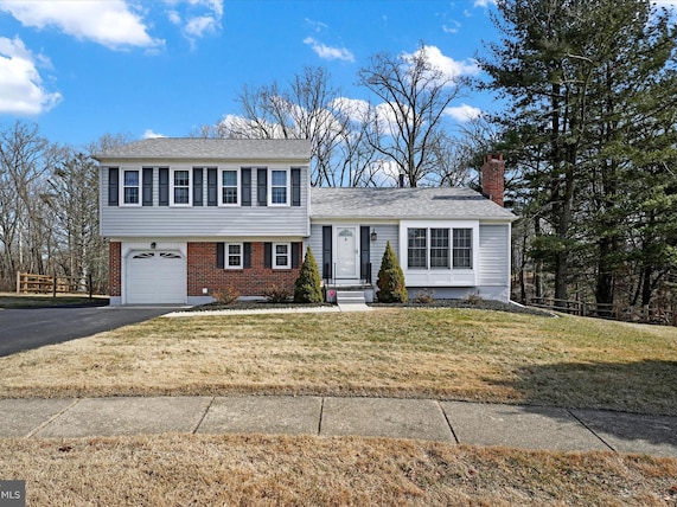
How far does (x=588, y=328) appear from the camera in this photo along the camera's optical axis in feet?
38.8

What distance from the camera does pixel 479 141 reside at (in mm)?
26272

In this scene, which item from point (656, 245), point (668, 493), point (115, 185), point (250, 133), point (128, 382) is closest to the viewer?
point (668, 493)

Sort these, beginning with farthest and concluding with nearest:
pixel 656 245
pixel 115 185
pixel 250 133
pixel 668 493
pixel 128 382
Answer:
pixel 250 133, pixel 656 245, pixel 115 185, pixel 128 382, pixel 668 493

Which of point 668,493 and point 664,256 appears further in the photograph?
point 664,256

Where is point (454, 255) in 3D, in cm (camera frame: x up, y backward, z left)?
(-7, -1751, -464)

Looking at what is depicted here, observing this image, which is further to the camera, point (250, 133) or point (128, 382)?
point (250, 133)

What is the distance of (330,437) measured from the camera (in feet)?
13.6

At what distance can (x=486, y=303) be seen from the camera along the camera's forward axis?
621 inches

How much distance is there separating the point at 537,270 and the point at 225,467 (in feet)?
82.2

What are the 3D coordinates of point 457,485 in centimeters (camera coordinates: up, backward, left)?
(-177, -335, -90)

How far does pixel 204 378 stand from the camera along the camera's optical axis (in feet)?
19.7

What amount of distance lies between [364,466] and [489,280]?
15517 millimetres

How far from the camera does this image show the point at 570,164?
821 inches

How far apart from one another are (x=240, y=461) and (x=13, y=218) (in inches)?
1465

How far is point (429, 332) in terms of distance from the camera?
999 cm

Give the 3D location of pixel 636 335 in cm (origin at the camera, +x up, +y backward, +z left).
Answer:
(-211, -1138, -761)

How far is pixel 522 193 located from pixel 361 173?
43.1 feet

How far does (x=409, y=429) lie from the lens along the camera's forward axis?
4464 millimetres

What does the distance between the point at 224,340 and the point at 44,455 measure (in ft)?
17.4

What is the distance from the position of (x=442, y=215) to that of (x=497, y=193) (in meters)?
3.99

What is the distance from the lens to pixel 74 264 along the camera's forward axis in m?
32.3

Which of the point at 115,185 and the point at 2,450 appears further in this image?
the point at 115,185
